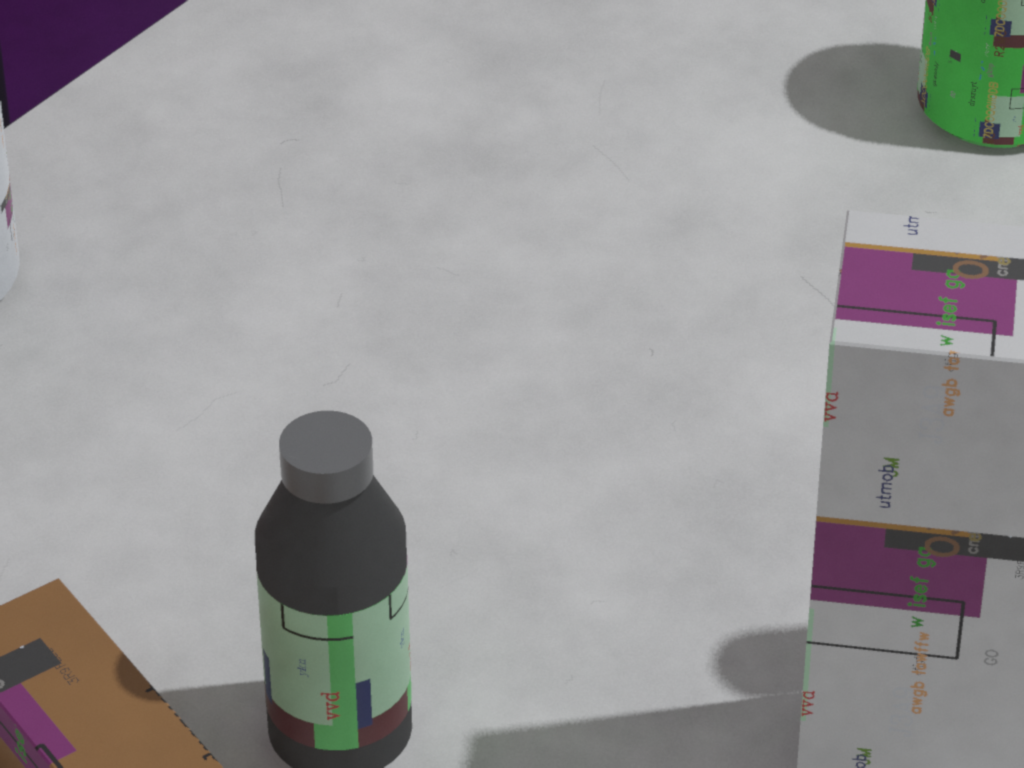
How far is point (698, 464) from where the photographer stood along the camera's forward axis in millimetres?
1314

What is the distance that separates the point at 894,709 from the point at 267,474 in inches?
11.25

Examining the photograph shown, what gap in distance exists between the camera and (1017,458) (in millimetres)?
1056

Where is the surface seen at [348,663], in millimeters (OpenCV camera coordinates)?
(-54, 92, 1160)

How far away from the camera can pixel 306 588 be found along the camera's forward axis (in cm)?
113.7

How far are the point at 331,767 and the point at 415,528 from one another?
126 mm

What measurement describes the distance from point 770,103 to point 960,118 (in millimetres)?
83

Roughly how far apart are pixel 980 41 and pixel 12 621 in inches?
18.62

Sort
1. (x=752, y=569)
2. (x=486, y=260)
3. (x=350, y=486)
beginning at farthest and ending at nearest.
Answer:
(x=486, y=260) > (x=752, y=569) > (x=350, y=486)

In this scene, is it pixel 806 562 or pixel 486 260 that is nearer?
pixel 806 562

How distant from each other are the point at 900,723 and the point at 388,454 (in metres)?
0.262

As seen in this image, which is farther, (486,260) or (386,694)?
(486,260)

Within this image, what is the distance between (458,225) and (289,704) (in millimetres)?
300

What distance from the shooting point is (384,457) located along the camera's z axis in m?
1.317

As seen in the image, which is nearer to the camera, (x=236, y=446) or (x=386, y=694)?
(x=386, y=694)

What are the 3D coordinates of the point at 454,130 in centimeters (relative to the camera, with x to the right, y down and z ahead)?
(-2.4, -10.5, 146.6)

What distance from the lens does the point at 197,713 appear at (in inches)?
48.03

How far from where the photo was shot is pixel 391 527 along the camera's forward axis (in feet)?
3.754

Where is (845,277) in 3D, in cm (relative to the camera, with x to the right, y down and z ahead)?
(10.0, -3.2, 105.9)

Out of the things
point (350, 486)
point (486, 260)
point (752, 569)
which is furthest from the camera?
point (486, 260)

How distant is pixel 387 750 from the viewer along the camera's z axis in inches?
47.13

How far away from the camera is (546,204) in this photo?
1.430 m

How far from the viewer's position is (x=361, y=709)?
1176mm
